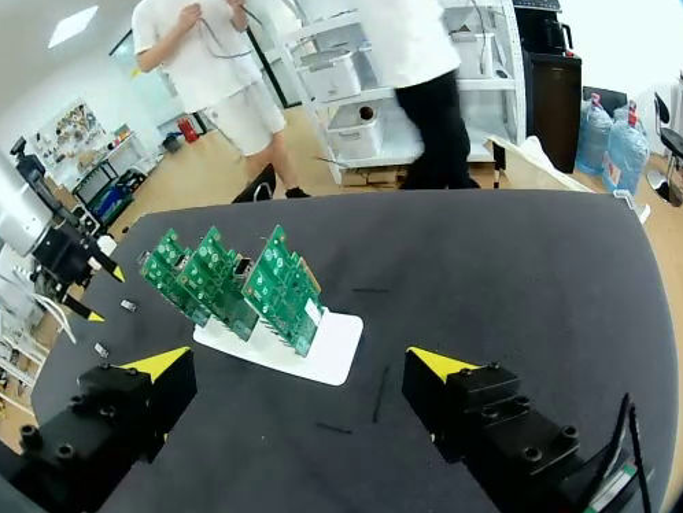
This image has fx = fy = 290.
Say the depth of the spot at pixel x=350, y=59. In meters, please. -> Around 1.124 meters.
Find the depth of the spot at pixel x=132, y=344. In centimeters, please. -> 38.7 centimeters.
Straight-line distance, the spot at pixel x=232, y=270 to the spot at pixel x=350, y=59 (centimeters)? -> About 127.1 centimeters, straight-line.
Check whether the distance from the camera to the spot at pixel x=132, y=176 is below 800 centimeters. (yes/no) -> yes
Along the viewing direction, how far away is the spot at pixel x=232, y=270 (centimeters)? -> The depth is 27.1 centimeters.
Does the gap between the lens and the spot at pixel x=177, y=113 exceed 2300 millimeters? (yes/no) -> yes
